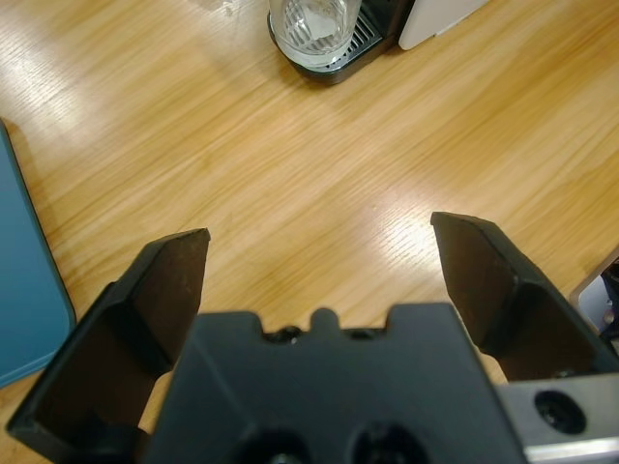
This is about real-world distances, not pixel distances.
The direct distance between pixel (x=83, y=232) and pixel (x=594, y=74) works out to 51 cm.
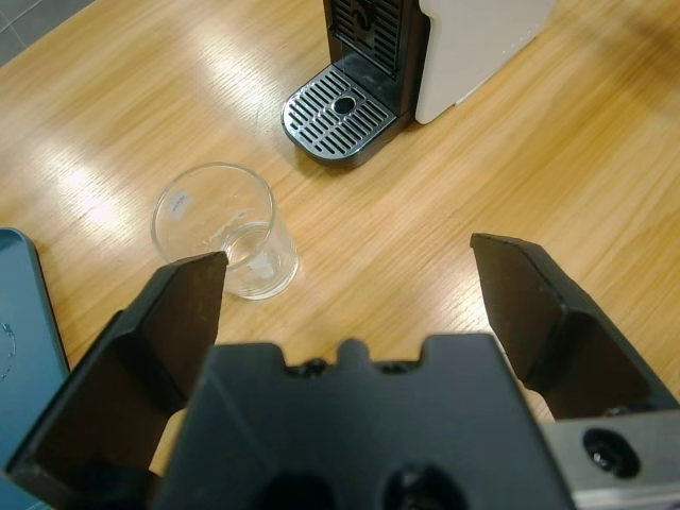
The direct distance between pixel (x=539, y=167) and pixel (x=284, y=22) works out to 30 cm.
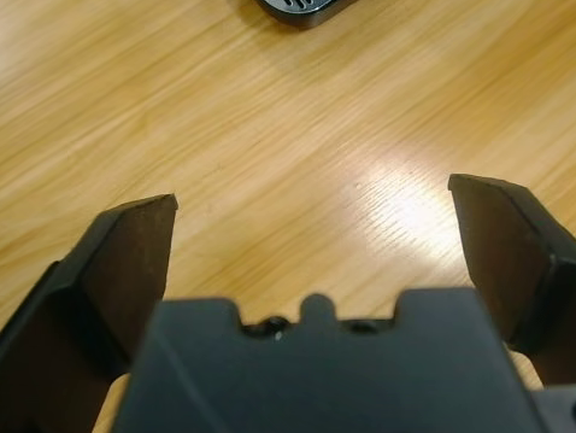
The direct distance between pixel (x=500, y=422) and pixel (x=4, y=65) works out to 31 cm.
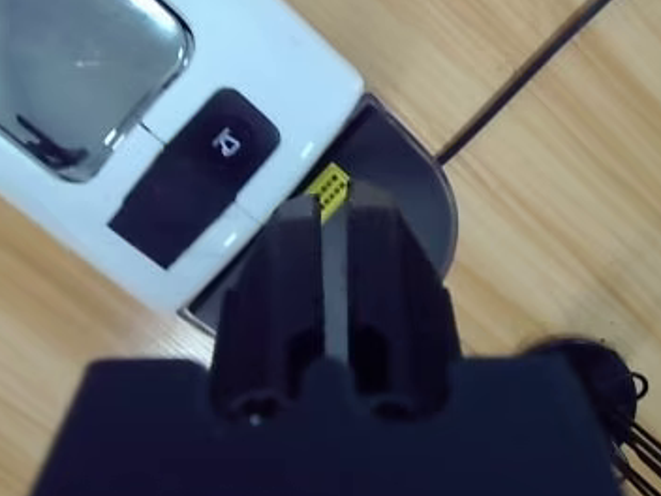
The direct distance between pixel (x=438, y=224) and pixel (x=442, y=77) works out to 19 cm.
